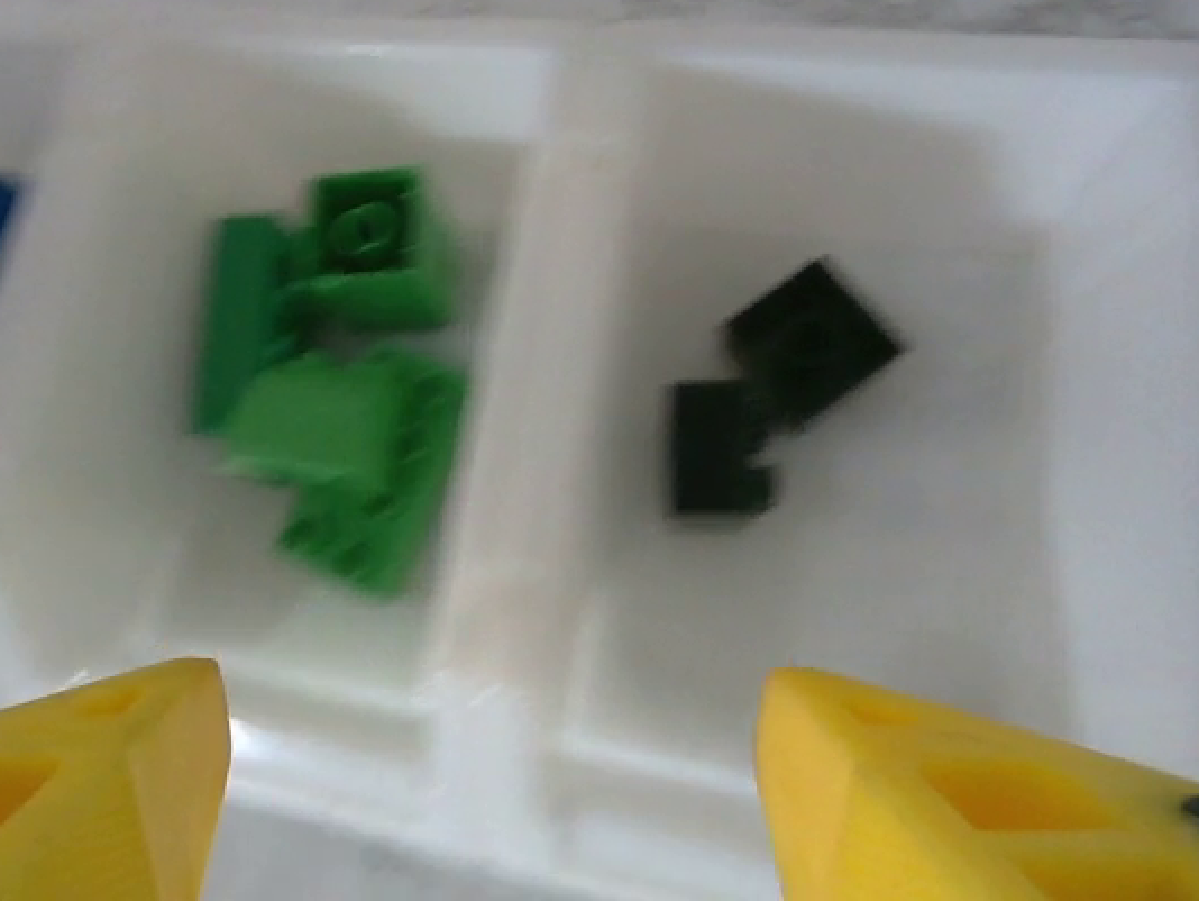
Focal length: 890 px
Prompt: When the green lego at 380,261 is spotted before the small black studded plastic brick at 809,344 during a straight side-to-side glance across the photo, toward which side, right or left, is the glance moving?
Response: right

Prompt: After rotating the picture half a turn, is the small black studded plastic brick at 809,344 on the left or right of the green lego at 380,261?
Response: left

